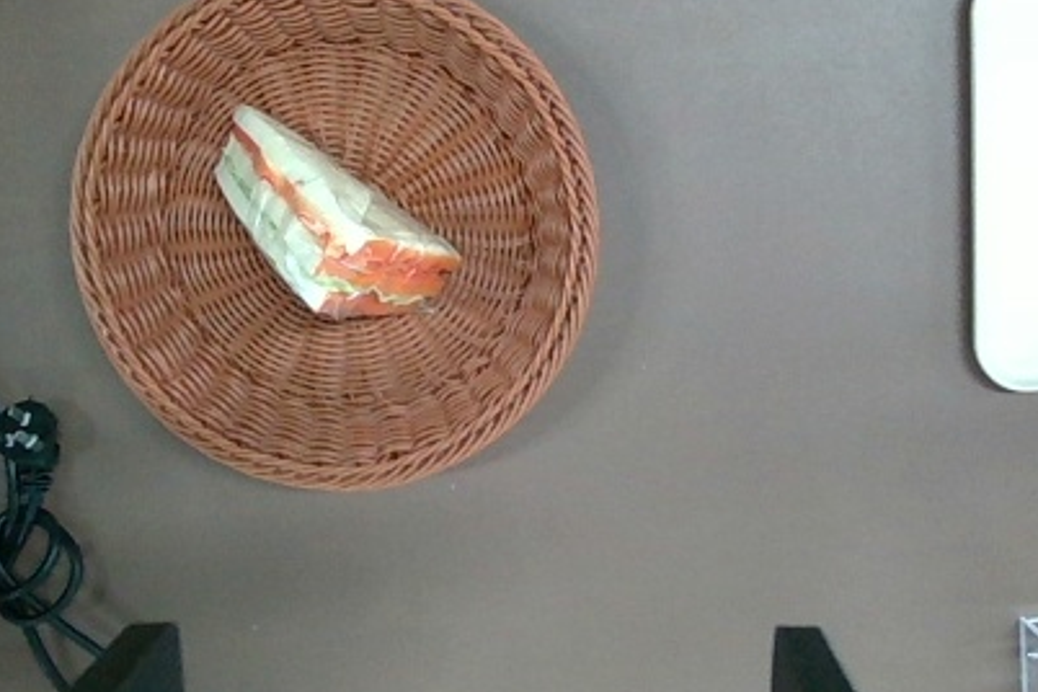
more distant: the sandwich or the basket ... the basket
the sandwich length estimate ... 13.4cm
